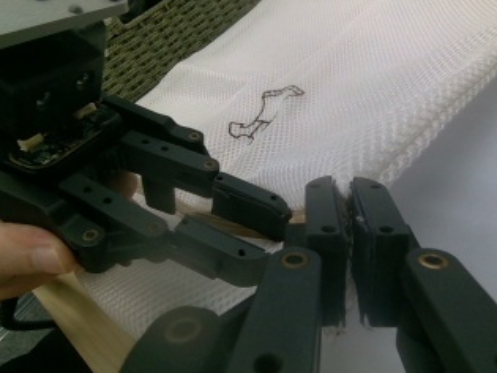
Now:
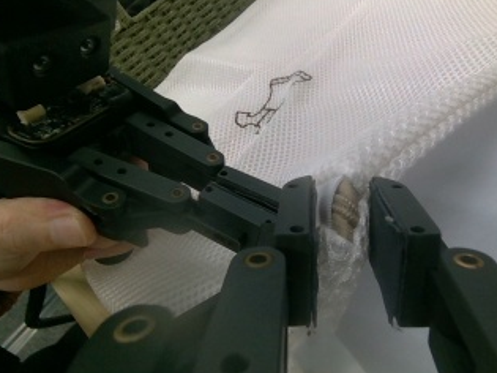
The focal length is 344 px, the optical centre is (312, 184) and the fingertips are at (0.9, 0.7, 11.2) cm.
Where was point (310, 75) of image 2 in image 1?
[302, 89]
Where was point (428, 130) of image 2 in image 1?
[415, 138]
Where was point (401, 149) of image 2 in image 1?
[390, 160]
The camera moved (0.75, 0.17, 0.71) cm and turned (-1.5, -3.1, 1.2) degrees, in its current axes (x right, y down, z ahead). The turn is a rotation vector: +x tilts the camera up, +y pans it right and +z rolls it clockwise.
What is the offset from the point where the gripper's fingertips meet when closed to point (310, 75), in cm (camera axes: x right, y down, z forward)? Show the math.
Same point in image 1: (302, 89)
Lens distortion: small
With the camera's turn undone = (302, 89) rotated by (1.5, 3.1, -1.2) degrees = (319, 79)
Parallax in x = 319 − 310 = 9 px, too small to triangulate
Depth ≈ 30.3 cm
Right of the camera = (x − centre x) × depth / focal length = (310 − 312) × 30.3 / 344 = -0.2 cm
Down from the camera = (y − centre y) × depth / focal length = (75 − 184) × 30.3 / 344 = -9.6 cm
Offset = (right, down, depth) − fingertips = (-0.2, -9.6, 30.3) − (0.9, 0.7, 11.2) = (-1.1, -10.3, 19.1) cm
Between the fingers? no
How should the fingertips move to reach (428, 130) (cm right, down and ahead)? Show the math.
Same point in image 1: (415, 138)
Lens distortion: small
With the camera's turn undone = (415, 138) rotated by (1.5, 3.1, -1.2) degrees = (435, 125)
Parallax in x = 435 − 428 = 7 px, too small to triangulate
Depth ≈ 15.3 cm
Right of the camera = (x − centre x) × depth / focal length = (428 − 312) × 15.3 / 344 = 5.2 cm
Down from the camera = (y − centre y) × depth / focal length = (130 − 184) × 15.3 / 344 = -2.4 cm
Offset = (right, down, depth) − fingertips = (5.2, -2.4, 15.3) − (0.9, 0.7, 11.2) = (4.3, -3.1, 4.1) cm
Between the fingers? no
